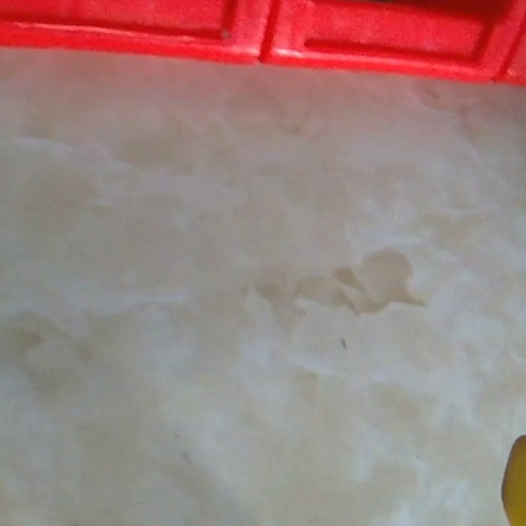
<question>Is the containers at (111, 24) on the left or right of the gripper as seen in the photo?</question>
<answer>My answer: left.</answer>
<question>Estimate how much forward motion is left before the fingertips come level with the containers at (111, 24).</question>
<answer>Around 6.2 in to go.</answer>
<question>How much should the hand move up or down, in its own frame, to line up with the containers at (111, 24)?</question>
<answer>Go 2.0 in up.</answer>
